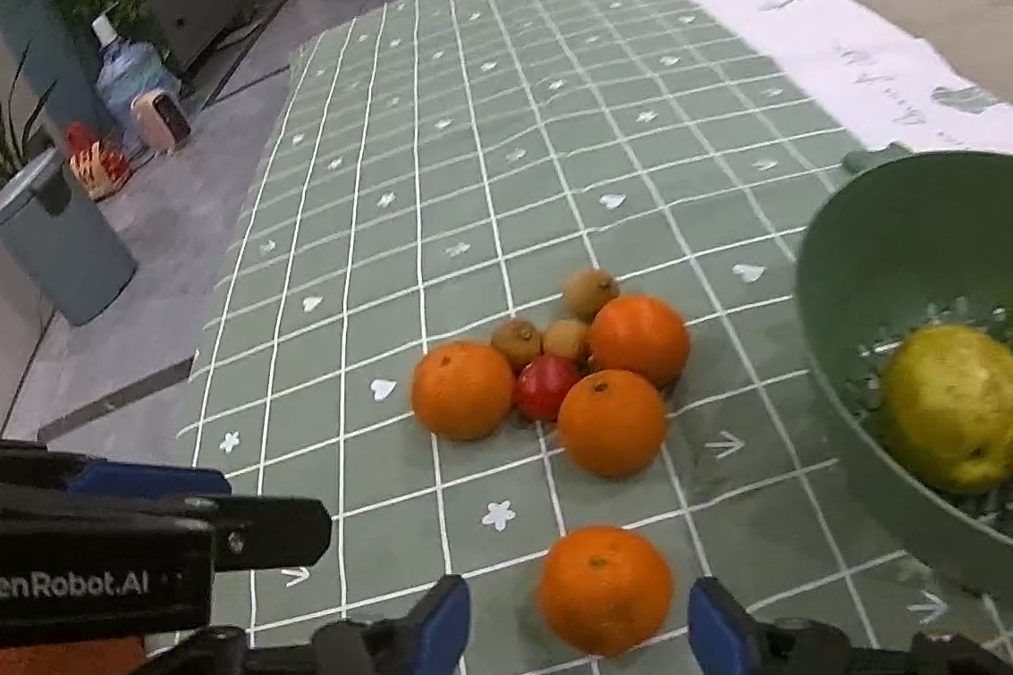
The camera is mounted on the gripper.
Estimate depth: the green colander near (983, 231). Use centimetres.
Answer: ~25.5 centimetres
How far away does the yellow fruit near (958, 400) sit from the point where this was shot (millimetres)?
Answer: ~198 millimetres
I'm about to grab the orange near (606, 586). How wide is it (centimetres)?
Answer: ~4.5 centimetres
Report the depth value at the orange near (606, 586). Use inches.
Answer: ~8.4 inches
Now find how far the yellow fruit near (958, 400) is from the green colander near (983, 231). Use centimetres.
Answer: ~11.4 centimetres
